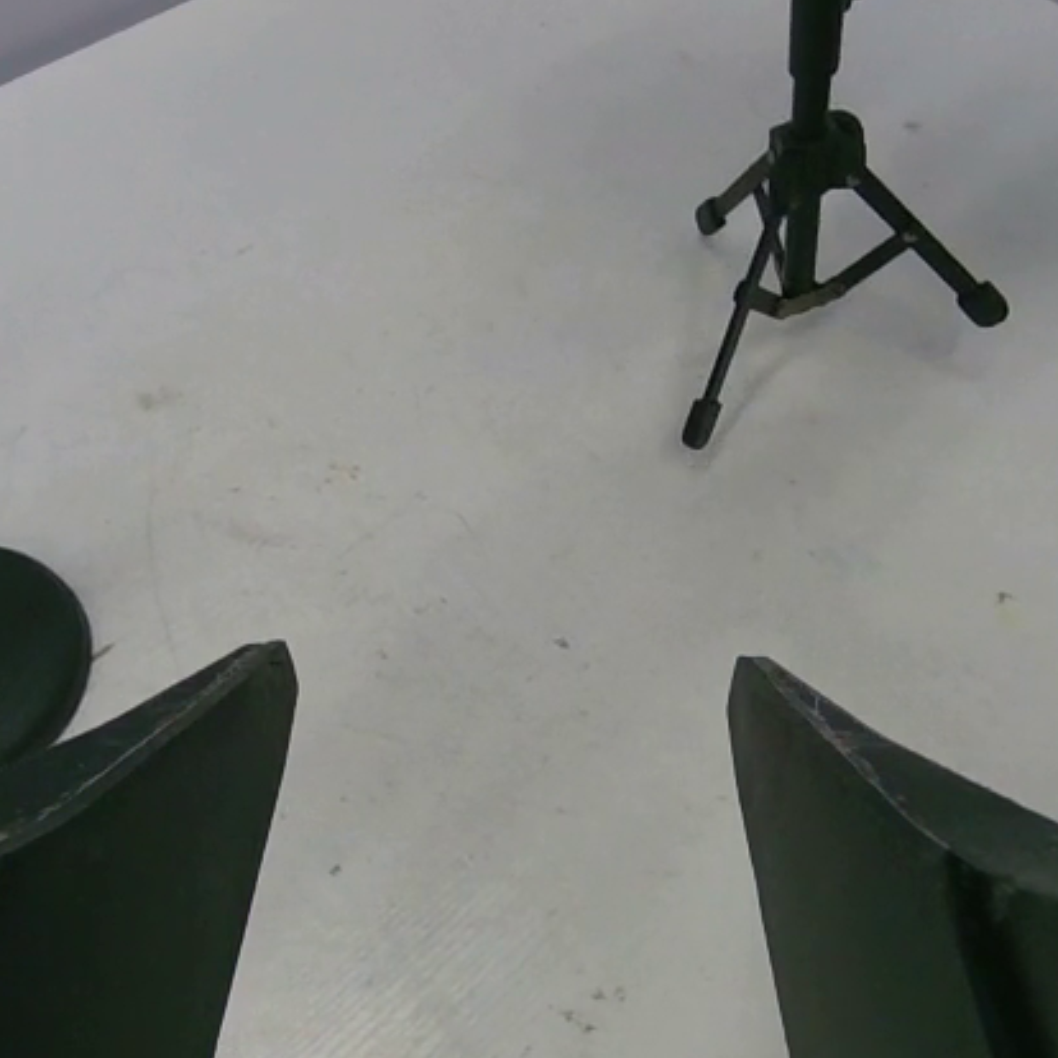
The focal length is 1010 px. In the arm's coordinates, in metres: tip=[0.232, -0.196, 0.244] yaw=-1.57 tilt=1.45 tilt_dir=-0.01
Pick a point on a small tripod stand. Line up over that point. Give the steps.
Small tripod stand: pixel (819, 152)
Going straight down, the gripper lands at: (499, 970)
Gap right in the picture ≈ 0.117 m
Gap up in the picture ≈ 0.289 m
Picture right, in the arm's axes = (cos(yaw), sin(yaw)) = (cos(-1.57), sin(-1.57)) = (0.001, -1.000)
Picture up, in the arm's axes = (-sin(yaw), cos(yaw)) = (1.000, 0.001)
Move = gap right * picture right + gap up * picture up = 0.117 * (0.001, -1.000) + 0.289 * (1.000, 0.001) = (0.289, -0.117) m
Goal = tip + move = (0.232, -0.196) + (0.289, -0.117) = (0.521, -0.313) m
Length of the move = sqrt(0.289^2 + (-0.117)^2) = 0.312 m
Lined up to begin with (within 0.02 m)? 0.312 >= 0.02, so no
